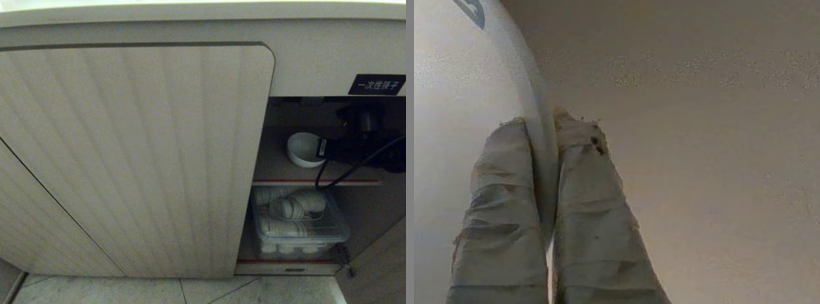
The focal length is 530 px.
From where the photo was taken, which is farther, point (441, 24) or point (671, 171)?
point (671, 171)

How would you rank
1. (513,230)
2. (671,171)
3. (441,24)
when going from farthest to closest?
(671,171), (441,24), (513,230)

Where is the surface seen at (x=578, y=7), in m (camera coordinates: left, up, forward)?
(0.014, 0.050, 0.184)

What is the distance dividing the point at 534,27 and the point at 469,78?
49mm

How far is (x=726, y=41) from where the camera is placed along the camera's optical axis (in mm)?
187

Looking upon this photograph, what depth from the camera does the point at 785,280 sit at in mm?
174

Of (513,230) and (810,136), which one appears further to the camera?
(810,136)

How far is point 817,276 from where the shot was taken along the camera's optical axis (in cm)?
17.5

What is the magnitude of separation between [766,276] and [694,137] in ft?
0.156

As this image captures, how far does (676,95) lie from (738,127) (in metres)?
0.022

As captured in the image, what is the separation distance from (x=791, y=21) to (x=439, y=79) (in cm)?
11.7

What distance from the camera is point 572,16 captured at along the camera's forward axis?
18.3 cm

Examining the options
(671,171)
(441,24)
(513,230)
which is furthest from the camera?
(671,171)

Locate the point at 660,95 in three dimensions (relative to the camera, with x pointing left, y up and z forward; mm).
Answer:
(-13, 19, 180)

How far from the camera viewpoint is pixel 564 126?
0.119 meters

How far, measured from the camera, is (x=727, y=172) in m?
0.178

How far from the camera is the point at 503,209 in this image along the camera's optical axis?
9.6 centimetres

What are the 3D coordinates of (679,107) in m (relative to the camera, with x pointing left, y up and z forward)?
(-0.019, 0.014, 0.180)

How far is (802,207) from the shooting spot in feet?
0.586

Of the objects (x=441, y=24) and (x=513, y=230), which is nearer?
(x=513, y=230)

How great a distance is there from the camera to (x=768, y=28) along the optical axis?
0.189 meters

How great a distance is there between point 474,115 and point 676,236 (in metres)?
0.074
